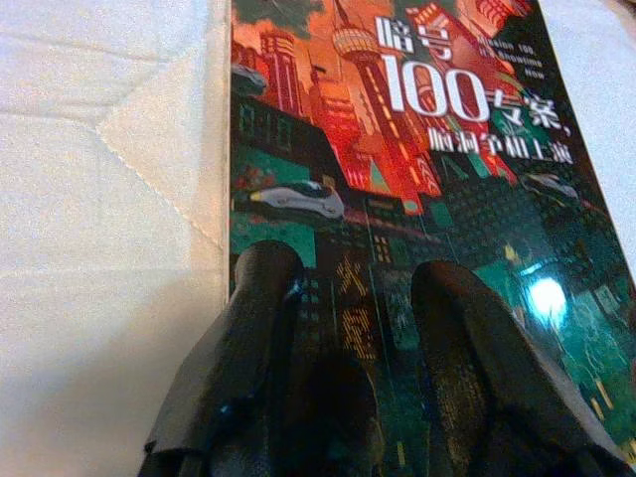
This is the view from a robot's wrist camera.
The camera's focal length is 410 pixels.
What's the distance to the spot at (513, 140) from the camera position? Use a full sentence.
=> The spot at (513, 140) is at a depth of 6.0 inches.
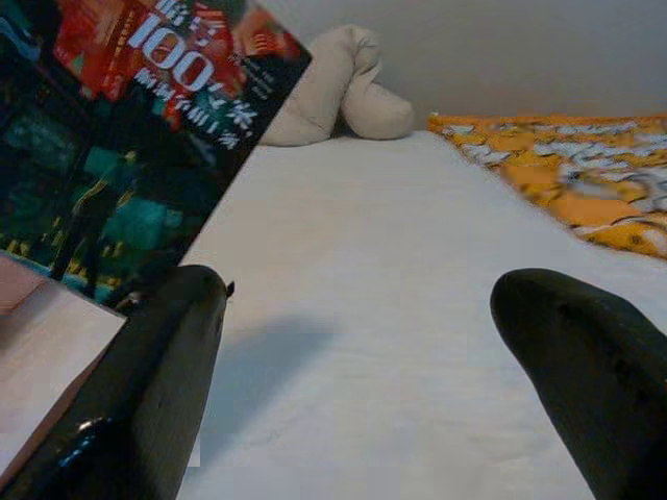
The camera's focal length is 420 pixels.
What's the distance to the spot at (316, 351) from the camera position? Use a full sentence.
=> The spot at (316, 351) is at a depth of 14.5 inches.
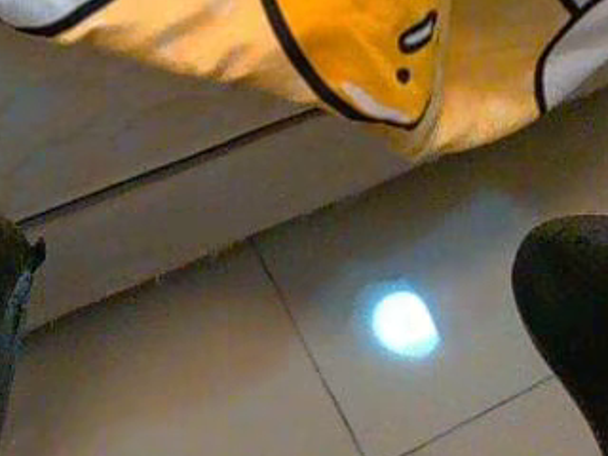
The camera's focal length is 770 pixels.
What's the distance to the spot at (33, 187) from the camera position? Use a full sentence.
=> The spot at (33, 187) is at a depth of 17.8 inches.
